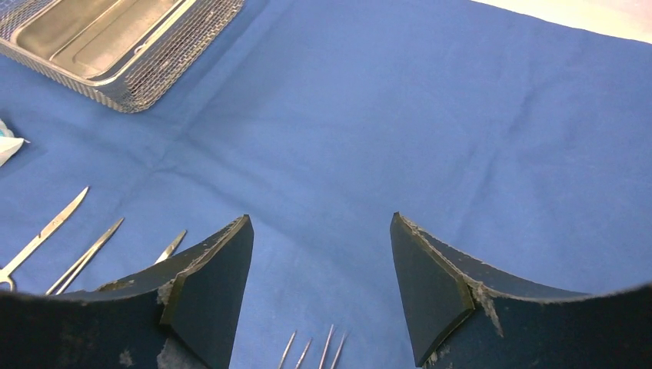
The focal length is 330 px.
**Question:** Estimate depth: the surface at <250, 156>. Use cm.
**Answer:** 36.2 cm

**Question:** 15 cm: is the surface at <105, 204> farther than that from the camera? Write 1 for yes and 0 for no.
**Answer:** 1

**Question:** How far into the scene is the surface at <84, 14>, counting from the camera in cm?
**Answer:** 46.1 cm

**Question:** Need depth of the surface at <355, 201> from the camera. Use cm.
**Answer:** 33.1 cm

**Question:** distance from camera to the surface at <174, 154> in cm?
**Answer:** 36.9 cm

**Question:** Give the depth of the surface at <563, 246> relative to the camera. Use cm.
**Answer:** 29.8 cm

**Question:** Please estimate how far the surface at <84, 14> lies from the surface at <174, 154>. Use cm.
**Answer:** 28.1 cm

